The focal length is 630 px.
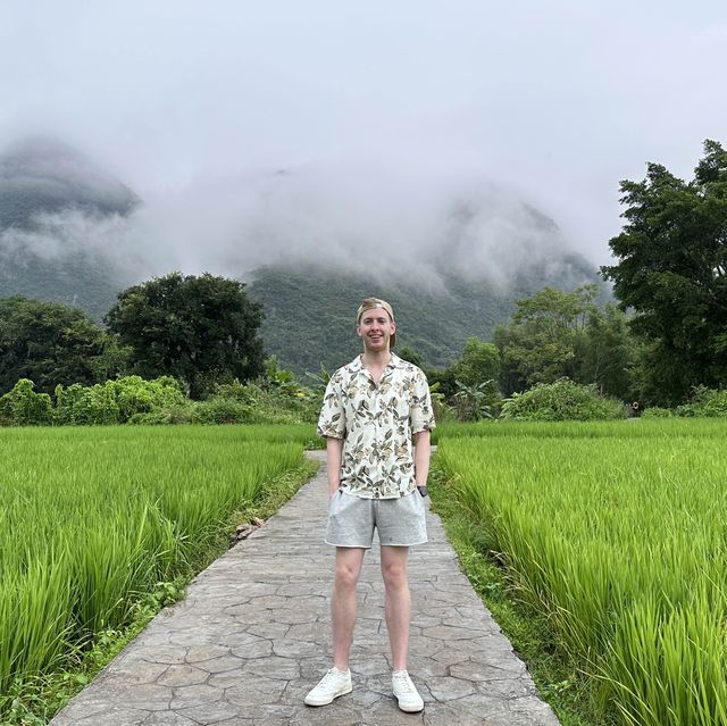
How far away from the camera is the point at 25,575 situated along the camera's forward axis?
2.73m

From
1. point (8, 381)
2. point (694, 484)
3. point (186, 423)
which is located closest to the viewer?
point (694, 484)

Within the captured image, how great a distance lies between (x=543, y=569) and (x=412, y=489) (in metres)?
1.09

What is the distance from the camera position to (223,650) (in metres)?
2.82

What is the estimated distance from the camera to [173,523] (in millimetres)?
4395

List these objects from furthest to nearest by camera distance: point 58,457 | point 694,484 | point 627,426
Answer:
1. point 627,426
2. point 58,457
3. point 694,484

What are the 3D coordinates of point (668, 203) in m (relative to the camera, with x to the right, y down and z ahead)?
(11.88, -6.19, 24.67)

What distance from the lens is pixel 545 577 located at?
3131 millimetres

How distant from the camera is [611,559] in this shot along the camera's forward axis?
2.72 metres

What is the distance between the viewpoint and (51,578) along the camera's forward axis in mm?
2660

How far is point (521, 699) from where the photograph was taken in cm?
233

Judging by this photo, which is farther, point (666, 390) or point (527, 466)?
point (666, 390)

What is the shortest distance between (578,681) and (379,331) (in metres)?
1.58

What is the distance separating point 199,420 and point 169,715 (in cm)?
1911

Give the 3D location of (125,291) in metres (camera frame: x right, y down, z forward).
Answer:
(-13.19, -3.97, 35.12)

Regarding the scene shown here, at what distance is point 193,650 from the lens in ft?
9.28

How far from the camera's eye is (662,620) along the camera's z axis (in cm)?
227

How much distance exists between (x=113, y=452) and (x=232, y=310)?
1092 inches

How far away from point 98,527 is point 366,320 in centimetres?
211

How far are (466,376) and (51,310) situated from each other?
30617 mm

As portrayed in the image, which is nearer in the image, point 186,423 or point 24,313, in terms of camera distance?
point 186,423

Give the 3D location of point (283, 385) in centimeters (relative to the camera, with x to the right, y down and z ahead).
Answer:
(-371, 105, 2938)
